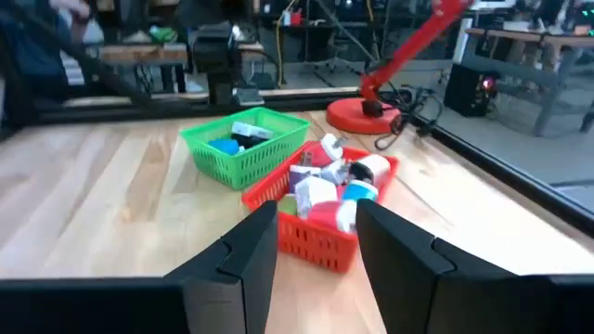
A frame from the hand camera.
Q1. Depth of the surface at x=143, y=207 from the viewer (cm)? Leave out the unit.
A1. 34.9

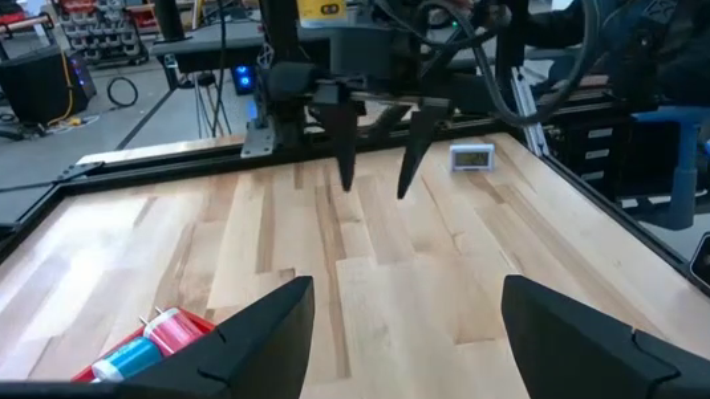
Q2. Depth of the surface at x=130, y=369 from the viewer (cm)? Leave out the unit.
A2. 28.1

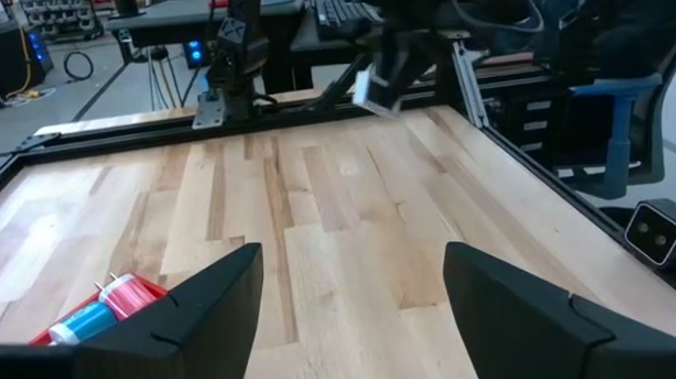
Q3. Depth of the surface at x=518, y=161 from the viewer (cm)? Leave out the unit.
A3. 55.6

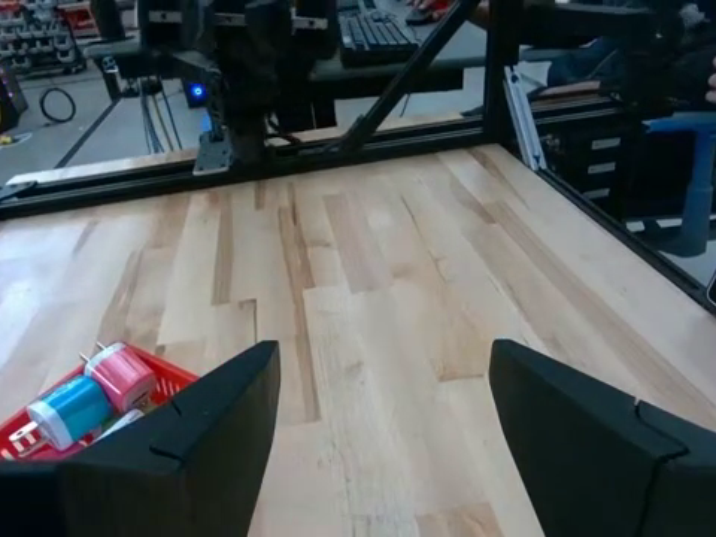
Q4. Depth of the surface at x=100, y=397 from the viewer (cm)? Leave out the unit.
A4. 28.3

